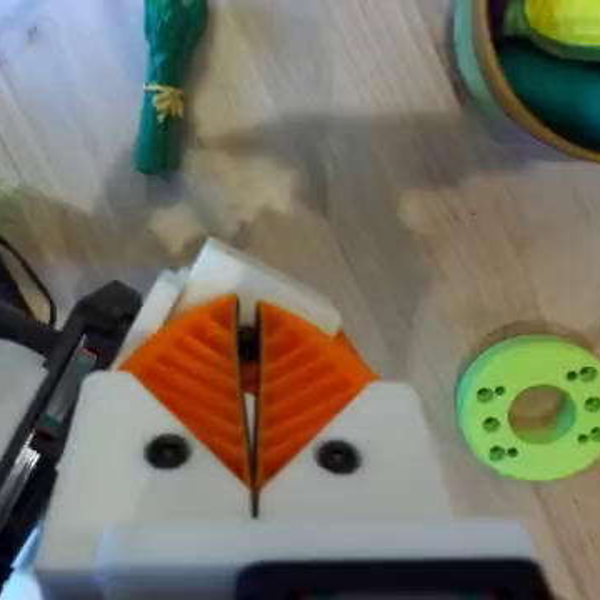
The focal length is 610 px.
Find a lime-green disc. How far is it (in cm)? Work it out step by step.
Location: (534, 452)
Endpoints: (539, 335), (539, 479)
Apparent size = 479 - 335 = 144 px
Actual size ≈ 8.8 cm
Depth = focal length · actual size / apparent size = 610 · 8.8 / 144 = 37.3 cm
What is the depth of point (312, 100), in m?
0.345
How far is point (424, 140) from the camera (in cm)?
34.4
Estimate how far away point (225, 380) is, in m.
0.145
